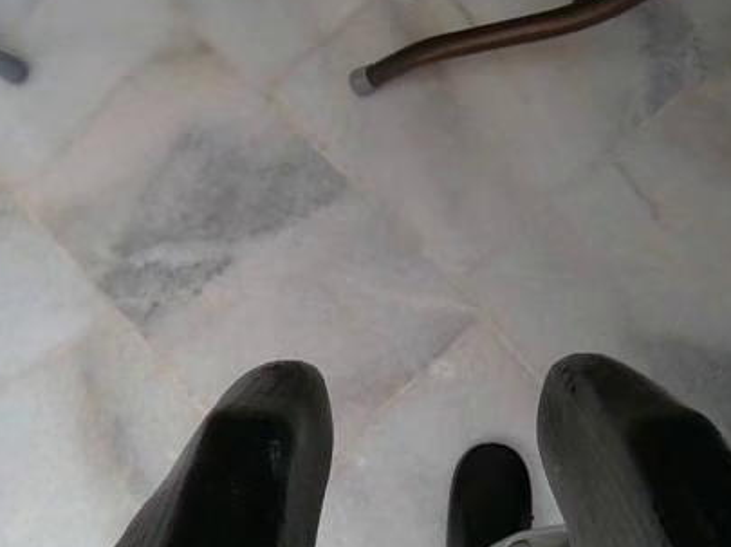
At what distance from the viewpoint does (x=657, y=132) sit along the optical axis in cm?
67.5

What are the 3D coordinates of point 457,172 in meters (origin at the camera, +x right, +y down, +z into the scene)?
(0.085, -0.092, 0.685)

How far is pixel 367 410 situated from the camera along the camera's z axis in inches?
25.31

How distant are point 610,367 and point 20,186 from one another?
2.444ft

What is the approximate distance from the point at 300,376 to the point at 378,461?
22.04 inches

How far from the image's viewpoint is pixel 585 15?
0.549 m

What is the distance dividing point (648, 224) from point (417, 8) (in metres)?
0.302

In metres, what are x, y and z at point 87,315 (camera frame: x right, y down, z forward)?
(-0.259, 0.040, 0.692)

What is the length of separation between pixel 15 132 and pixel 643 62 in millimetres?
612

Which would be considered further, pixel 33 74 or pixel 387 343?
pixel 33 74

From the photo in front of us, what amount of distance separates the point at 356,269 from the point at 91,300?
9.92 inches

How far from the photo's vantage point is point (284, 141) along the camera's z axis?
2.333ft

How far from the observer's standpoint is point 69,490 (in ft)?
2.143

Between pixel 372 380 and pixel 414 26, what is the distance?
1.122 feet

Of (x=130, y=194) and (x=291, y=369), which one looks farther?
(x=130, y=194)

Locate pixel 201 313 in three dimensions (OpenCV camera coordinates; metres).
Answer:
(-0.150, 0.037, 0.679)

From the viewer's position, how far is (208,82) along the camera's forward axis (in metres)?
0.736

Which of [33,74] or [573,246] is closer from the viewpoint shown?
[573,246]

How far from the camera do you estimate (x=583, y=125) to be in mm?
683

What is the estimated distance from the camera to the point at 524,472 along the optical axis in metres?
0.610

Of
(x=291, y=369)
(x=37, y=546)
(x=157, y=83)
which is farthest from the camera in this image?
(x=157, y=83)

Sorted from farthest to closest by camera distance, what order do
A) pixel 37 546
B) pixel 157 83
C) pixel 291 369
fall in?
pixel 157 83 → pixel 37 546 → pixel 291 369

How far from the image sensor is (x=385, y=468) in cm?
63.0
